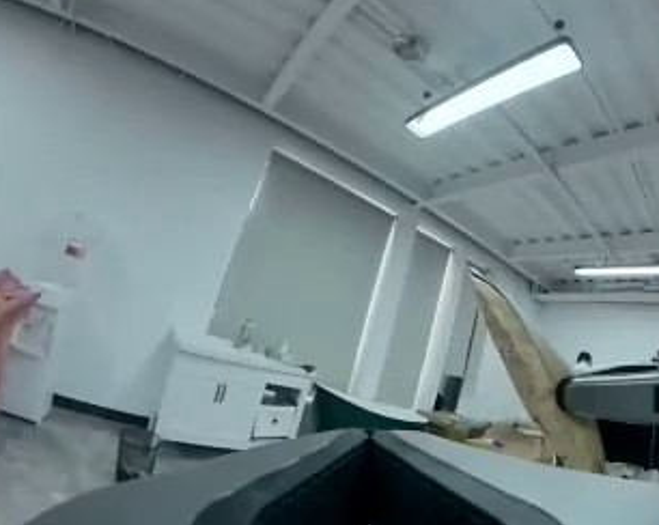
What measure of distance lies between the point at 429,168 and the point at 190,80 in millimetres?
2426

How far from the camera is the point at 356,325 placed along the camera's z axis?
132.59 inches

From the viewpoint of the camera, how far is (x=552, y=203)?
2908 mm

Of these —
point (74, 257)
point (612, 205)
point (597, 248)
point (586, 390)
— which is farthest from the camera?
point (597, 248)

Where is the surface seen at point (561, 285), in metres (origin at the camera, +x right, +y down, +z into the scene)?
(3.788, 0.369, 4.537)

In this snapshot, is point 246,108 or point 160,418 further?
point 246,108

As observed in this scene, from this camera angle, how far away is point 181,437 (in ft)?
6.395

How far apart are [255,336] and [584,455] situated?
285.2 cm

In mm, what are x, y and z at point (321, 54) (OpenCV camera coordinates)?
(-85, -1519, 2155)

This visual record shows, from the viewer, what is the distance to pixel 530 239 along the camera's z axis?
385.2 centimetres

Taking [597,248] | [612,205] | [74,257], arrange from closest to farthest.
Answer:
[74,257], [612,205], [597,248]

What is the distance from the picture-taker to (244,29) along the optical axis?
6.870 ft

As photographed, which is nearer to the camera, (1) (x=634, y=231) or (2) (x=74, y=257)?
(2) (x=74, y=257)

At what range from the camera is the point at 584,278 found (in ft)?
13.577

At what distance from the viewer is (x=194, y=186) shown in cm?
258.6

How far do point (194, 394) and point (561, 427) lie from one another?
2249mm

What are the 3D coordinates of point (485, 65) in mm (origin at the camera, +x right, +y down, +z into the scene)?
(971, -1284, 1753)

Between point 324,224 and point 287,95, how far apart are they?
1.253 m

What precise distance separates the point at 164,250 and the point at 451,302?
3279 millimetres

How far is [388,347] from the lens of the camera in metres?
3.560

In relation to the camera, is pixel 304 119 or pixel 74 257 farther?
pixel 304 119

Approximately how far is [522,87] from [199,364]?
8.365ft

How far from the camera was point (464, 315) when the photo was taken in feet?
13.912
